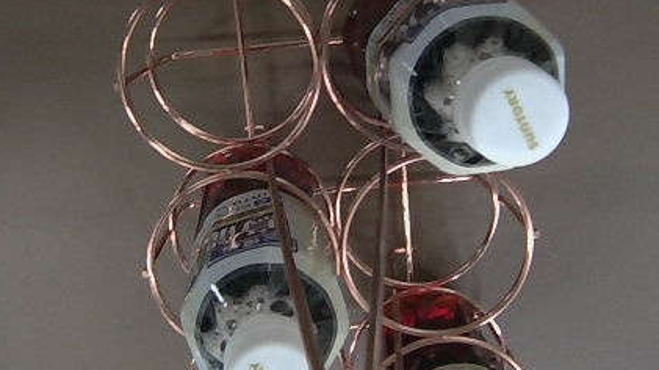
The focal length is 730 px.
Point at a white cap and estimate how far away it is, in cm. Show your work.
Location: (509, 107)
Edges: (458, 85), (562, 137)
Span in the image = √((562 − 458)² + (137 − 85)²) = 116 px
Actual span ≈ 3.8 cm
Depth = focal length × actual span ÷ span in the image = 730 × 3.8 ÷ 116 = 23.9 cm
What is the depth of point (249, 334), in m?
0.245
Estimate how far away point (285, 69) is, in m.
0.439
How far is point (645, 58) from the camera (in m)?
0.422
